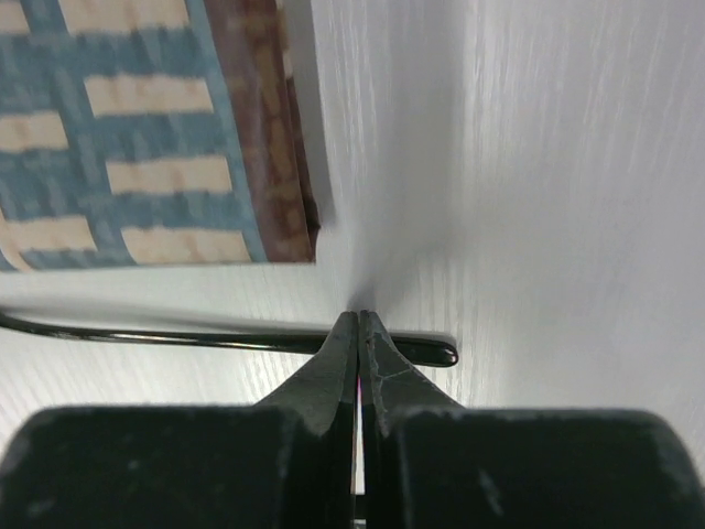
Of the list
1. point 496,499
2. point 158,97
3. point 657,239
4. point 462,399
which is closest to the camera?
point 496,499

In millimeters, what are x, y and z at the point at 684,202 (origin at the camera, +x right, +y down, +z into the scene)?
(90, -17, 126)

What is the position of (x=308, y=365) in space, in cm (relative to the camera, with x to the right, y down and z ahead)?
(-0.9, 2.1, 10.0)

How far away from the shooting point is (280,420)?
35mm

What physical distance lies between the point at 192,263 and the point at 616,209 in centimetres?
11.6

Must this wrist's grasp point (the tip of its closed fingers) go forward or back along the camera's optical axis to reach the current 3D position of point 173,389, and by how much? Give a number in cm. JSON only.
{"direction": "forward", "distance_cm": 2.6}

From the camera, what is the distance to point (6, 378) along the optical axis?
0.177 metres

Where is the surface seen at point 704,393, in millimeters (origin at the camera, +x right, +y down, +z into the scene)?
(124, 46, 163)

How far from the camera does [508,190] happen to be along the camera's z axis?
0.127 m

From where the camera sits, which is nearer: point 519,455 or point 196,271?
point 519,455

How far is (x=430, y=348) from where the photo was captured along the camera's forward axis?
6.15 inches

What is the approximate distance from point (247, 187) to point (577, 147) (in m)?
0.083

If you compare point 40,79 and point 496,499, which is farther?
point 40,79

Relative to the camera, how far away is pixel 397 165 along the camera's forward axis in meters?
0.125

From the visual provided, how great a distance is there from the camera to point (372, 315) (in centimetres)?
13.7

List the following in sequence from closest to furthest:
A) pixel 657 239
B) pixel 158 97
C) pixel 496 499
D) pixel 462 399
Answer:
pixel 496 499 → pixel 158 97 → pixel 657 239 → pixel 462 399

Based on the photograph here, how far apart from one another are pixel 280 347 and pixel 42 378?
0.304 feet

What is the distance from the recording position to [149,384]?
175 mm

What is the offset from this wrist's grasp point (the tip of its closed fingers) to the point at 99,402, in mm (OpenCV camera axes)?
(-97, 35, 32)

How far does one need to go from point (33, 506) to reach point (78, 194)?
107 mm

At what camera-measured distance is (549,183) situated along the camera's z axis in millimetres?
125

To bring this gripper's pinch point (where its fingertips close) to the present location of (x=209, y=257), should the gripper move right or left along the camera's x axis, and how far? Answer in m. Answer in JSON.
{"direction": "left", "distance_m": 0.039}

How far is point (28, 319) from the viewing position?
0.161m

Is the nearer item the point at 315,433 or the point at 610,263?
the point at 315,433

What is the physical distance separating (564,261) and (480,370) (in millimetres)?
49

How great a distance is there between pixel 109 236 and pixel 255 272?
0.135 ft

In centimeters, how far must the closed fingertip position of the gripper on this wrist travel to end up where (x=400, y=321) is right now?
1.4
